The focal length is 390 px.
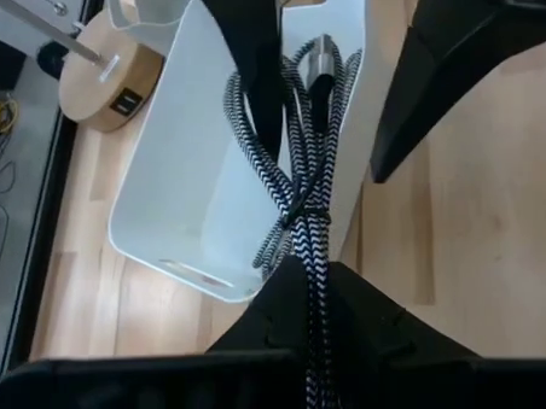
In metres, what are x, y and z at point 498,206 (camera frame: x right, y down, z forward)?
(0.126, 0.001, 0.213)

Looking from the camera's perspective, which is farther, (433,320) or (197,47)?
(197,47)

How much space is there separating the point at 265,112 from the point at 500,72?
180mm

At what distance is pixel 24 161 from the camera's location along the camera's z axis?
2.444 meters

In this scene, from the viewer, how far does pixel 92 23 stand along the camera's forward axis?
1.495 ft

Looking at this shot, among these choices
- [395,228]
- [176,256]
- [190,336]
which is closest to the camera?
[395,228]

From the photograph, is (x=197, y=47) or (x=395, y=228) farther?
(x=197, y=47)

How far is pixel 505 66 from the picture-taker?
22.9cm

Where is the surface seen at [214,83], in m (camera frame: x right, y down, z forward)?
(-0.045, -0.093, 0.302)

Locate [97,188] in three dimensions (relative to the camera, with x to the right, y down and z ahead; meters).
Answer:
(-0.188, -0.017, 0.424)

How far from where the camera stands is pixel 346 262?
253mm

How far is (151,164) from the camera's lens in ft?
0.906

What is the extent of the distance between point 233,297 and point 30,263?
0.331m

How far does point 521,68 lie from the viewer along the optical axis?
225 millimetres

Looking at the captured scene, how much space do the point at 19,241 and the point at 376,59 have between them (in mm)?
2508

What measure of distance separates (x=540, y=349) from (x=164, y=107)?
26.5 centimetres

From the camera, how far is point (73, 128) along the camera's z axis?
1.560 ft

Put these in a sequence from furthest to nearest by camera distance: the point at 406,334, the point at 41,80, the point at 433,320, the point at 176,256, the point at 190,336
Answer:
the point at 41,80 > the point at 190,336 > the point at 176,256 > the point at 433,320 > the point at 406,334

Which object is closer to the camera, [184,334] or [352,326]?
[352,326]

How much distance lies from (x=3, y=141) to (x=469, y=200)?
3138mm

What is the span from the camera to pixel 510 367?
0.110 feet

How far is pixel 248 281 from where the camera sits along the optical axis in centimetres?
26.1

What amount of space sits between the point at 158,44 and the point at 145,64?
7.2cm
